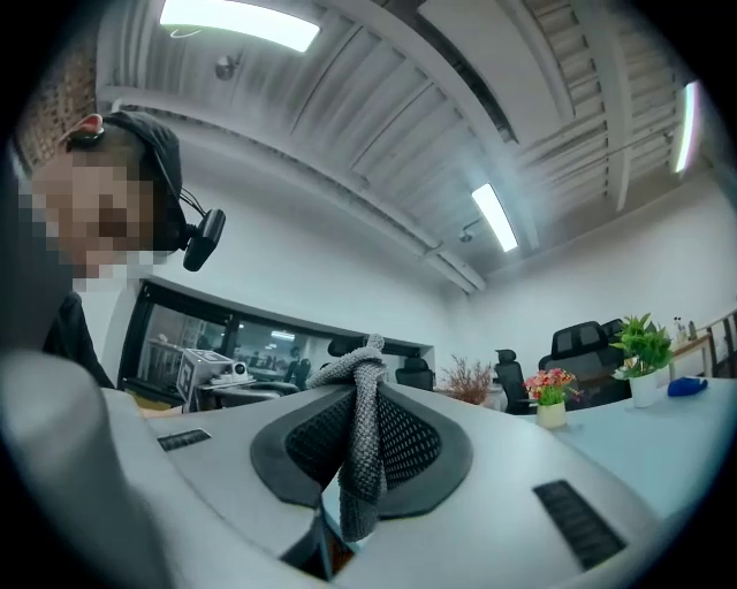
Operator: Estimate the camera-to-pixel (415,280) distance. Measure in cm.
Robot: 324
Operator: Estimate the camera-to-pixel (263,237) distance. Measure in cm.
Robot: 174
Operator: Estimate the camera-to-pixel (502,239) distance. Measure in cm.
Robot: 202
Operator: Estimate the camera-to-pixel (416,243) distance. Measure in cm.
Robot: 241
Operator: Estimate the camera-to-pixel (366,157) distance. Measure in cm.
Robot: 182
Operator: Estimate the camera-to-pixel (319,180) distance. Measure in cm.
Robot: 161
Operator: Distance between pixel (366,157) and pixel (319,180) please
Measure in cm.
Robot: 74
